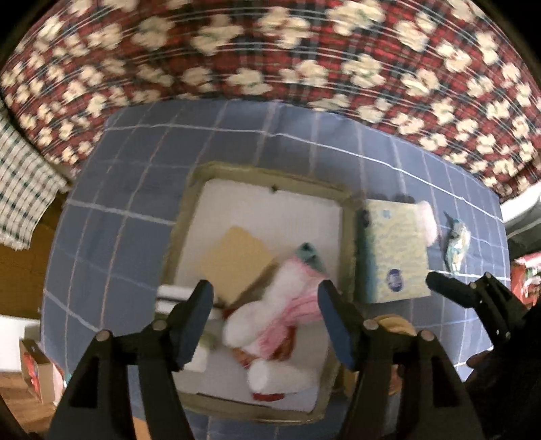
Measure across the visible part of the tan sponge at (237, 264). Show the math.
Real size ~ 5.4 cm
Edges: (220, 238), (251, 285)
Size in pixels = sqrt((251 - 220)**2 + (285 - 238)**2) = 56 px
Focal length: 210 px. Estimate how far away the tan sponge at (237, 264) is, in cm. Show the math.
Distance = focal length * real size / size in pixels = 210 * 5.4 / 56 = 20.2 cm
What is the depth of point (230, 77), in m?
0.285
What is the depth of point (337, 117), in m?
0.343
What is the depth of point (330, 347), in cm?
20.6
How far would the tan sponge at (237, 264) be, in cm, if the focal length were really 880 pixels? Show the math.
Distance = focal length * real size / size in pixels = 880 * 5.4 / 56 = 84.9 cm
